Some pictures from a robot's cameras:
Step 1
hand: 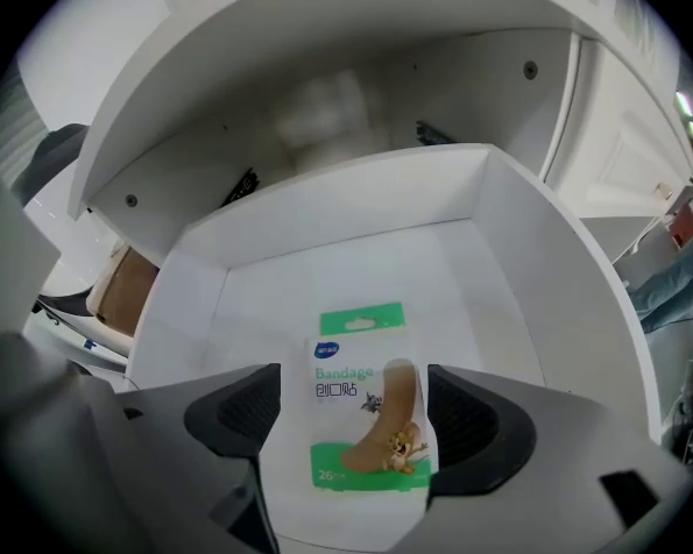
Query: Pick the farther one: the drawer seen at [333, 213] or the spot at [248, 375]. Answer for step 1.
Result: Between the spot at [248, 375] and the drawer seen at [333, 213], the one that lies farther from the camera is the drawer seen at [333, 213].
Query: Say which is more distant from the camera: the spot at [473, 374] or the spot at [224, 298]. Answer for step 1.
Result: Seen from the camera, of the spot at [473, 374] and the spot at [224, 298] the further one is the spot at [224, 298].
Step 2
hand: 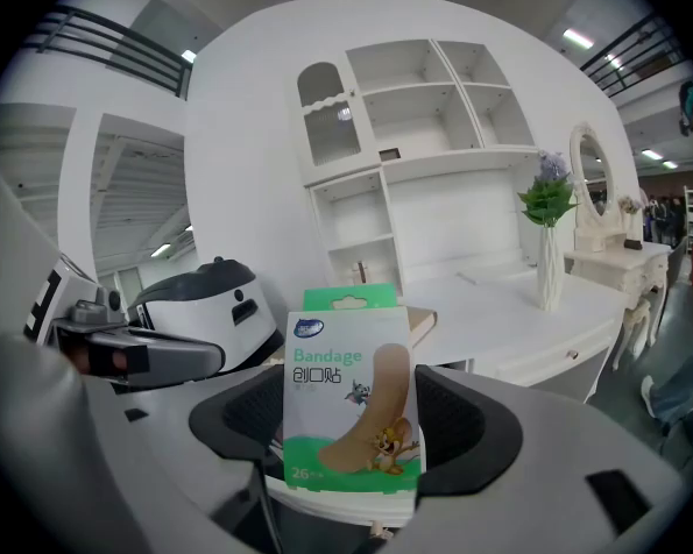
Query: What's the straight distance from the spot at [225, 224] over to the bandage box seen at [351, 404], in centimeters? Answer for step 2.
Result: The 3D distance between the spot at [225, 224] and the bandage box seen at [351, 404] comes to 130 cm.
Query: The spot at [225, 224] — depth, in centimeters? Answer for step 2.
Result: The spot at [225, 224] has a depth from the camera of 102 cm.
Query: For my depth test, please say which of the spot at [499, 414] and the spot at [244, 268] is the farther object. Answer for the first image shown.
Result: Between the spot at [499, 414] and the spot at [244, 268], the more distant from the lens is the spot at [244, 268].
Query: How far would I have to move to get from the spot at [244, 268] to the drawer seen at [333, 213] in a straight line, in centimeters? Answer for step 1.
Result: A straight line from the spot at [244, 268] to the drawer seen at [333, 213] would be 14 cm long.
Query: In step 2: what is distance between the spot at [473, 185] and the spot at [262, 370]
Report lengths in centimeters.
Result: The 3D distance between the spot at [473, 185] and the spot at [262, 370] comes to 104 cm.
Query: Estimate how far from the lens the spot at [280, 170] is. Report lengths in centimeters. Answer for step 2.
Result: The camera depth at the spot at [280, 170] is 86 cm.
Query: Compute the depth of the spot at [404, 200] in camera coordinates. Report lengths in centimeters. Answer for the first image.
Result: Along the camera's viewing axis, the spot at [404, 200] is 15 cm out.
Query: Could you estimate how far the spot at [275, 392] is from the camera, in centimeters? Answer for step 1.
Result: Looking through the camera, the spot at [275, 392] is about 8 cm away.
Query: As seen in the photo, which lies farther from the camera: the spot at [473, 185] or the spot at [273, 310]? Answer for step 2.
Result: Seen from the camera, of the spot at [473, 185] and the spot at [273, 310] the further one is the spot at [273, 310].
